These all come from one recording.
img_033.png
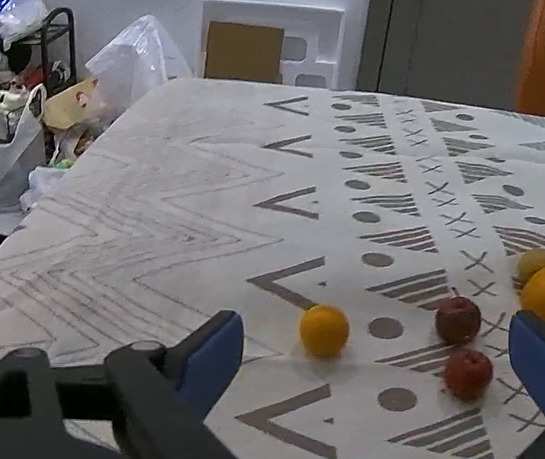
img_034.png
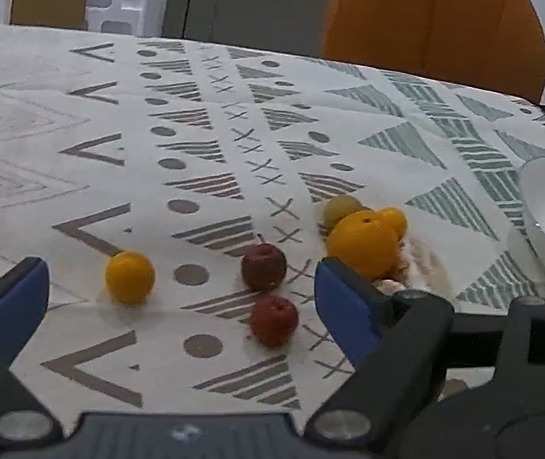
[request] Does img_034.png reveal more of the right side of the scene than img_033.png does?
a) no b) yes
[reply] b) yes
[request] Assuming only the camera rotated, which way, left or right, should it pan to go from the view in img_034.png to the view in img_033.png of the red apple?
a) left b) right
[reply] a) left
